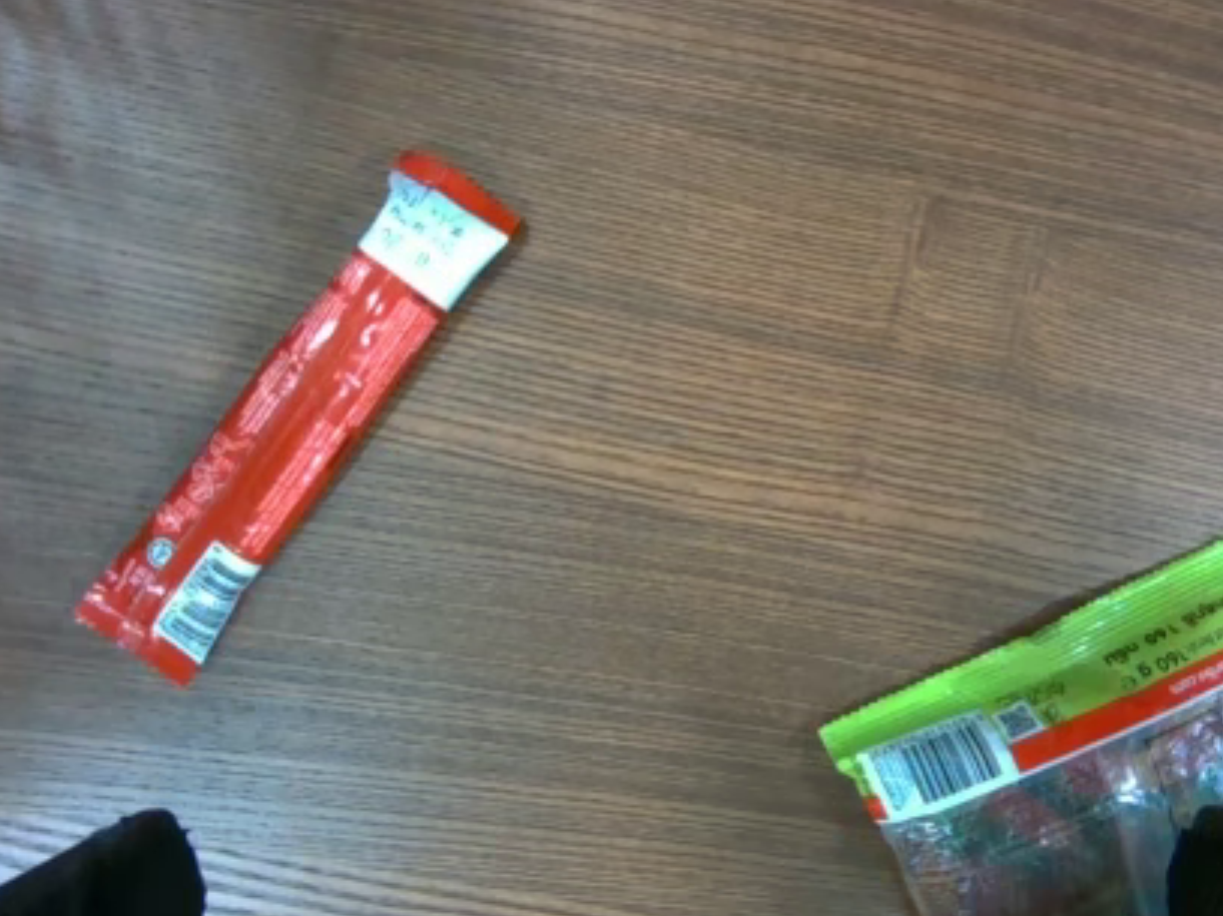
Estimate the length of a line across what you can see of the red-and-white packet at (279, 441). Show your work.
True size ≈ 15.2 cm
Opposite edges: (130, 649), (469, 178)
Size in pixels = √((469 - 130)² + (649 - 178)²) = 580 px
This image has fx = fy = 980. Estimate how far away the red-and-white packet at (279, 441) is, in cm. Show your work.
Distance = focal length × true size / size in pixels = 980 × 15.2 / 580 = 25.7 cm
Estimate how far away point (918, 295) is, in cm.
27.4
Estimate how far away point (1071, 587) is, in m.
0.288
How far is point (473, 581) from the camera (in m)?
0.268
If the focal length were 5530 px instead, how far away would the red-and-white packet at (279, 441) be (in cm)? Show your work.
Distance = focal length × true size / size in pixels = 5530 × 15.2 / 580 = 144.9 cm
